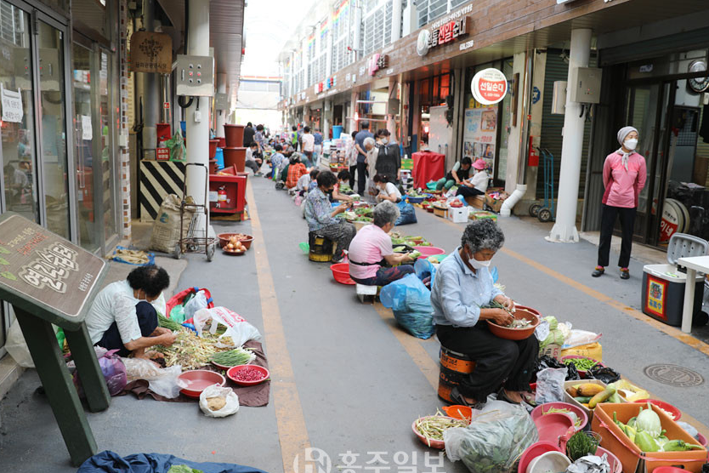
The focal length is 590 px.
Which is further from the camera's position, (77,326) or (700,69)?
(700,69)

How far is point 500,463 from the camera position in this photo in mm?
3428

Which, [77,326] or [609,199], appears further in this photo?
[609,199]

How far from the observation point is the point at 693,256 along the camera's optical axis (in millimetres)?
6405

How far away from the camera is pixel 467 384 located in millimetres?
4298

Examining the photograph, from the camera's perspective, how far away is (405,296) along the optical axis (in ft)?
19.4

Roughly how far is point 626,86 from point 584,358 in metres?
7.31

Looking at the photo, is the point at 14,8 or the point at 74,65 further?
the point at 74,65

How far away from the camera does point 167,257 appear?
8.24 m

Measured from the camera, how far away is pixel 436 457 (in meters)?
3.75

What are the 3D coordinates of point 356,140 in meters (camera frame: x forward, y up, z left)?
(15.60, 2.54, -0.06)

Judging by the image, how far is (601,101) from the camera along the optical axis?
10.6 m

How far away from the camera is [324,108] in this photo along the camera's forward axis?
135 ft

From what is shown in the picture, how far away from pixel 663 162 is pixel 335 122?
29806mm

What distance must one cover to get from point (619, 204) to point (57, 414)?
6923 mm

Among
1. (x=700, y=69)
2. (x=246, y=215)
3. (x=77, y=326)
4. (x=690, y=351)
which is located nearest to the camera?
(x=77, y=326)

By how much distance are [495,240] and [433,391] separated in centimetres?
134

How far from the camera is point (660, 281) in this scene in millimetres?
6307

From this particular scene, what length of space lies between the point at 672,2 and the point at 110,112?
7859 mm

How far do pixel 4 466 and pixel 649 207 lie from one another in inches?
379

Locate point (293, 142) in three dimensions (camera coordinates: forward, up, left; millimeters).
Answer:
(31615, 5056, 3270)

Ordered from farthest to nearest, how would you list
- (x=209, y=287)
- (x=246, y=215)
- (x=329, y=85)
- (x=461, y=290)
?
(x=329, y=85)
(x=246, y=215)
(x=209, y=287)
(x=461, y=290)

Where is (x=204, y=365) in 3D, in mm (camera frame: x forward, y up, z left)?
(4716, -1023, 1193)
